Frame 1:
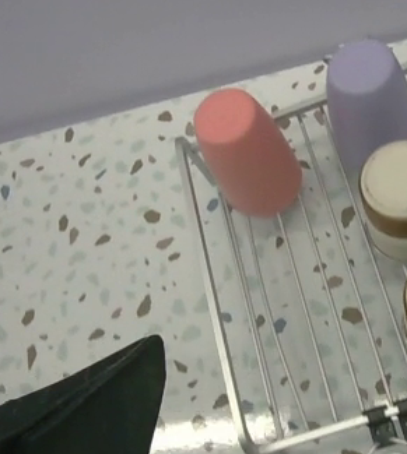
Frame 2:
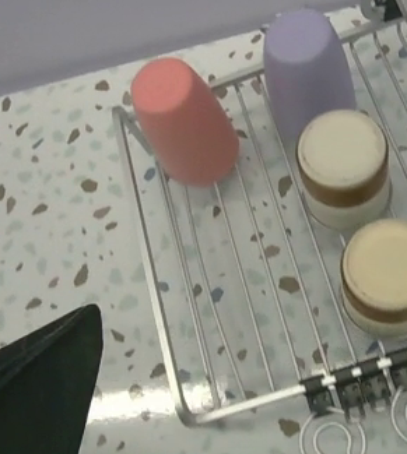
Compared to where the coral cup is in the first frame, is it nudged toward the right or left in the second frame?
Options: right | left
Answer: left
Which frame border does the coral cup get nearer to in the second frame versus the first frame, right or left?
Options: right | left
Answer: left
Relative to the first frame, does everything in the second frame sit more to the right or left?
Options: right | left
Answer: left
